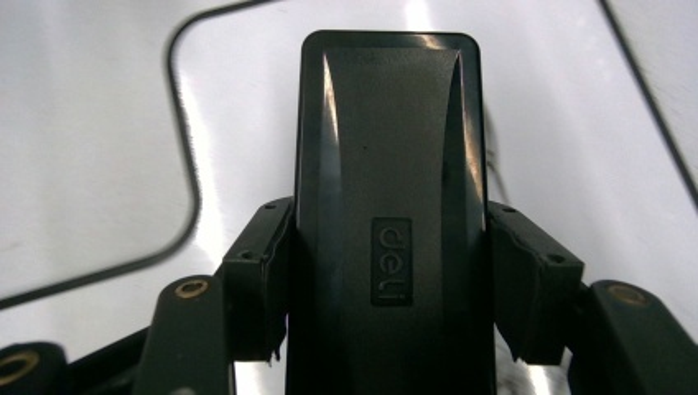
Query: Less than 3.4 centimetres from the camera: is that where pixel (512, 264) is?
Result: No.
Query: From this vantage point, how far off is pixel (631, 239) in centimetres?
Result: 11.8 centimetres.
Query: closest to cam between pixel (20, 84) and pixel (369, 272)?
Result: Pixel (369, 272).
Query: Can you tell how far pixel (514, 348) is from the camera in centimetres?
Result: 6.7 centimetres.
